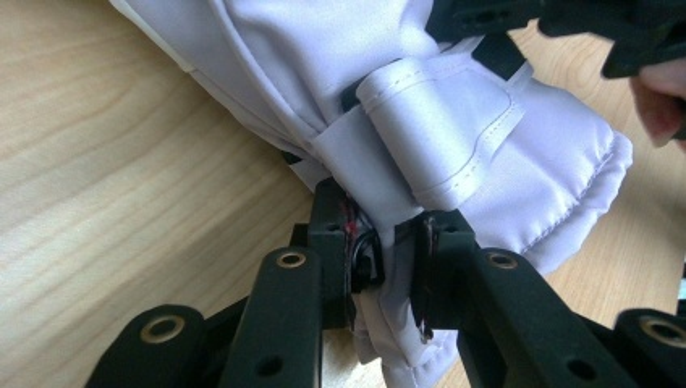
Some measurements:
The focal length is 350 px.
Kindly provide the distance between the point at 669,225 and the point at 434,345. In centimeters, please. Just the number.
23.4
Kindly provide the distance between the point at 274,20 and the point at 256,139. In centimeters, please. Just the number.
5.9
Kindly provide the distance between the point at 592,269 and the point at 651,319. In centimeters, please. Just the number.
14.8
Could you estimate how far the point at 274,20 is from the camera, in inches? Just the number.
2.9
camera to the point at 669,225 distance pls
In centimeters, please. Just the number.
22.9
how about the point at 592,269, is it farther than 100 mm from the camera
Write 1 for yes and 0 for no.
1
